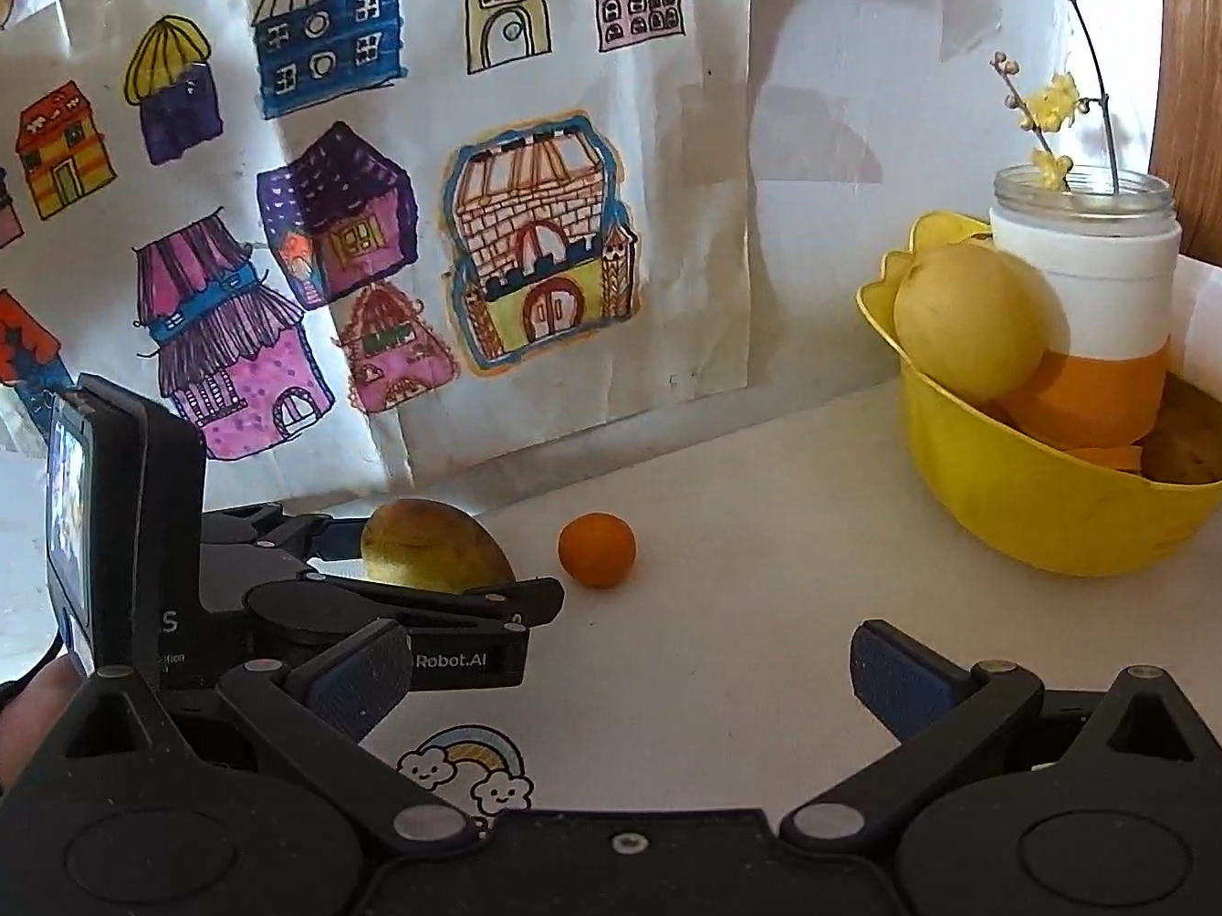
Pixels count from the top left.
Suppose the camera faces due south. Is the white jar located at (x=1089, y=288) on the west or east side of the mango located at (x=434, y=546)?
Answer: west
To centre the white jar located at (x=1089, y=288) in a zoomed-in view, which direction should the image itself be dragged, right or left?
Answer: left
